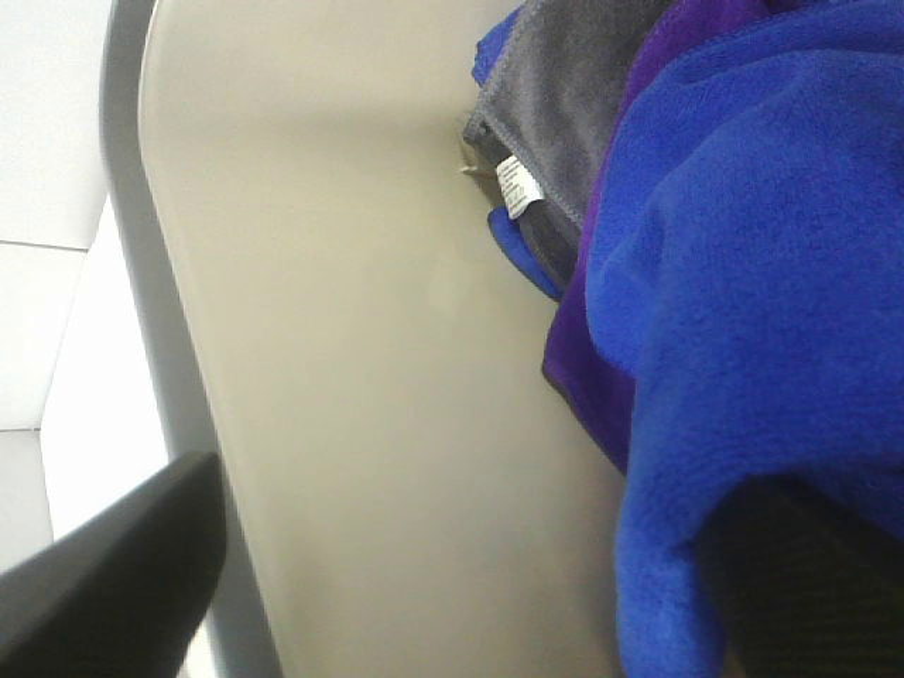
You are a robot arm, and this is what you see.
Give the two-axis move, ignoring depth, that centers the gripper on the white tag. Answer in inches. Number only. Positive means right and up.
(1.3, 0.6)
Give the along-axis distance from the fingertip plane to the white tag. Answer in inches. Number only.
7.9
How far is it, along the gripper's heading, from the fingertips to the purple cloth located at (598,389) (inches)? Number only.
5.1
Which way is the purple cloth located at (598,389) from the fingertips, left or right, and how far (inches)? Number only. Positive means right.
2.2
